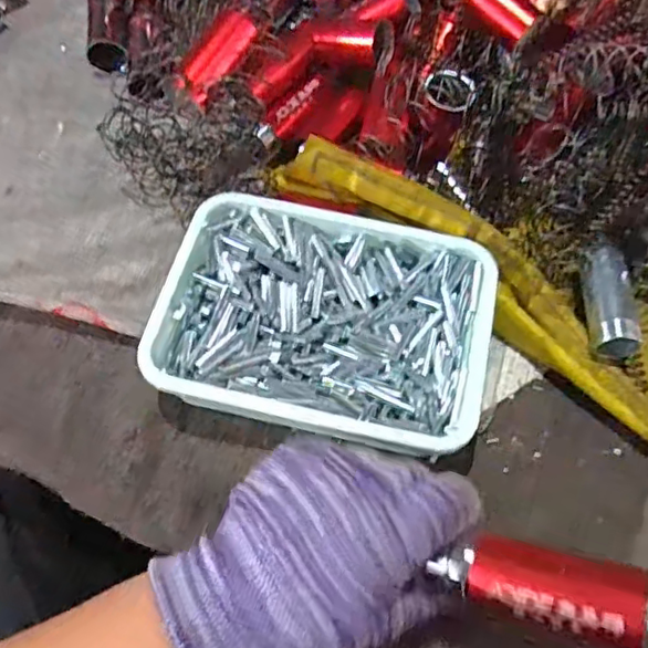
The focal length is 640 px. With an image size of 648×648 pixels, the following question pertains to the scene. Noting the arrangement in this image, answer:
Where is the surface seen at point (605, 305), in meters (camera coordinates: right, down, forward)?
(0.157, -0.010, 0.359)

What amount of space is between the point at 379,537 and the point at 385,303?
0.514 feet

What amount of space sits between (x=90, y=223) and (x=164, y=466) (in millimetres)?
169

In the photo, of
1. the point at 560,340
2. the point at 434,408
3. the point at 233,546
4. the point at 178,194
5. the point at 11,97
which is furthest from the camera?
the point at 11,97

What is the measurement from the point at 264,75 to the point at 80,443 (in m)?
0.248

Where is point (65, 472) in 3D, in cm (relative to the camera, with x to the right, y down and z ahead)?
(-13.7, 7.9, 34.2)

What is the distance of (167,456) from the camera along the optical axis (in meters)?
0.344

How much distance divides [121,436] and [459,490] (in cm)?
18.7

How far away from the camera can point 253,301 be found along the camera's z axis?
0.354 metres

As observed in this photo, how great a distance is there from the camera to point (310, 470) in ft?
0.870

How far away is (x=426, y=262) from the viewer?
36.7 centimetres

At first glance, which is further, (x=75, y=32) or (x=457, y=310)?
(x=75, y=32)

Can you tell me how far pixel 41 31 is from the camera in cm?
49.9

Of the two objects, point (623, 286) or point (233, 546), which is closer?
point (233, 546)

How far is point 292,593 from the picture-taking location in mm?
243

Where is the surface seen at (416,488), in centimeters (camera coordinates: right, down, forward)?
(3.7, 6.5, 25.6)

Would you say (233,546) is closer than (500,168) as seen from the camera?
Yes

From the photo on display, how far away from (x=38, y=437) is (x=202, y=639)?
16.3 centimetres

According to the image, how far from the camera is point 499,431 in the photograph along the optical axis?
1.159ft

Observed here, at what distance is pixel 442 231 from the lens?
369mm

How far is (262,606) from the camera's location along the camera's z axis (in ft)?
0.802

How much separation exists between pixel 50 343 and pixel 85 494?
3.62 inches

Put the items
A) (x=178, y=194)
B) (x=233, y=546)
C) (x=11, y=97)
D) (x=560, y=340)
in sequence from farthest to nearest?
(x=11, y=97) > (x=178, y=194) > (x=560, y=340) > (x=233, y=546)
